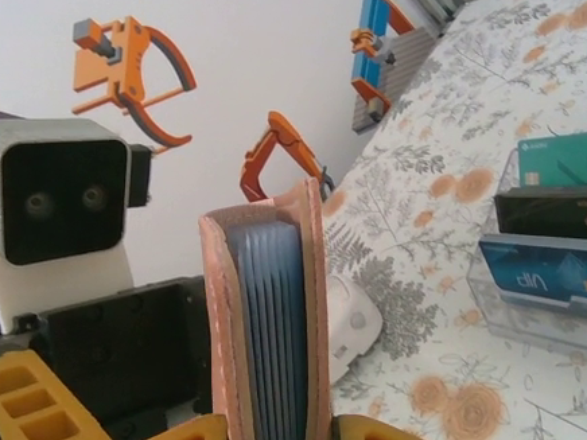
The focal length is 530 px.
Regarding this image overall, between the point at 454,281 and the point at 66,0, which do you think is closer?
the point at 454,281

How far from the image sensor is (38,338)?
6.67 inches

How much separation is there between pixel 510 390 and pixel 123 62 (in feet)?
1.826

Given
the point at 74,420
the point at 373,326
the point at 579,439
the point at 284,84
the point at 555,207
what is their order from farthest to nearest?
the point at 284,84, the point at 373,326, the point at 555,207, the point at 579,439, the point at 74,420

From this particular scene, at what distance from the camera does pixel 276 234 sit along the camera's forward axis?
7.4 centimetres

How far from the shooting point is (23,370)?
13.9 centimetres

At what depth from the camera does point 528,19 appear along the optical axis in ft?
1.949

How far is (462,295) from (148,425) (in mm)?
299

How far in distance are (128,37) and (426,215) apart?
16.33 inches

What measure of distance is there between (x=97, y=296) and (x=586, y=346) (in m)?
0.288

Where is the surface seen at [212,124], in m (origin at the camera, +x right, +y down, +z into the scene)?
(-0.108, -0.126, 0.708)

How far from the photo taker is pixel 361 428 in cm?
8.3

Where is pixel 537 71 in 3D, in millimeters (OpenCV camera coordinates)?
(237, -143, 526)

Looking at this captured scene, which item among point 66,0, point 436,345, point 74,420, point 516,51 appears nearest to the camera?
point 74,420

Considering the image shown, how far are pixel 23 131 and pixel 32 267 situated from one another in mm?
43

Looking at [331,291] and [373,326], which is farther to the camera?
[331,291]

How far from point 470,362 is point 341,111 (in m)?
0.485

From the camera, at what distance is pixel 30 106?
0.617 m

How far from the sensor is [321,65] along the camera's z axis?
760 mm

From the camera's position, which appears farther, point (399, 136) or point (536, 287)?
point (399, 136)

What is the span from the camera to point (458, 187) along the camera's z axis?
51.2cm

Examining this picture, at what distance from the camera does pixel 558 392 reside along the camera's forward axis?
0.319 metres

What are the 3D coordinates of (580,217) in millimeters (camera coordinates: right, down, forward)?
(171, -1, 318)
